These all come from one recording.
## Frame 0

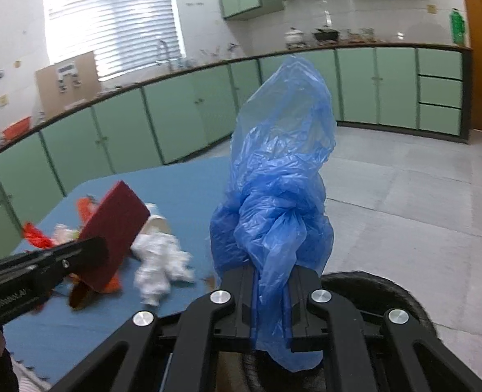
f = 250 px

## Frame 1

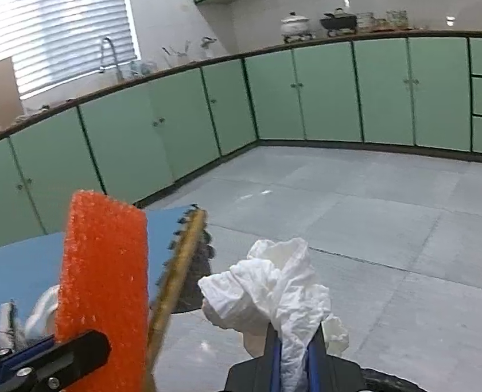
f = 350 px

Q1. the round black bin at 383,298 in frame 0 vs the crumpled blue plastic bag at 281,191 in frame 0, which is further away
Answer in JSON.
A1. {"answer": "round black bin"}

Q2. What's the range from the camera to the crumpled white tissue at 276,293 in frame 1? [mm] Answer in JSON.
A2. {"answer_mm": 110}

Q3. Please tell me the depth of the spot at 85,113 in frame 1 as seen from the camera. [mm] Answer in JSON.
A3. {"answer_mm": 1852}

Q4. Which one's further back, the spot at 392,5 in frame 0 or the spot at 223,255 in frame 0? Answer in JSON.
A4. {"answer": "spot at 392,5 in frame 0"}

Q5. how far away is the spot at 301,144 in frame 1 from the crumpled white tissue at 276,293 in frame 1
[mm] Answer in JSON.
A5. {"answer_mm": 2584}

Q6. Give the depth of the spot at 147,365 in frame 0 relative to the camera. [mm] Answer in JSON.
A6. {"answer_mm": 56}

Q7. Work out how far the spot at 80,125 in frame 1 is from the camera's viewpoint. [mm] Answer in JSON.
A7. {"answer_mm": 1841}

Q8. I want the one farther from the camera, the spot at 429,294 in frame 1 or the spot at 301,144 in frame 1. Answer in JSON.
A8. {"answer": "spot at 301,144 in frame 1"}

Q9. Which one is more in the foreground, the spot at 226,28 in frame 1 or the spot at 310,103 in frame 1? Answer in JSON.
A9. {"answer": "spot at 310,103 in frame 1"}

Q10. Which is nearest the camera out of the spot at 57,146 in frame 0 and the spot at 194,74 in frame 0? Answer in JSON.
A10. {"answer": "spot at 57,146 in frame 0"}

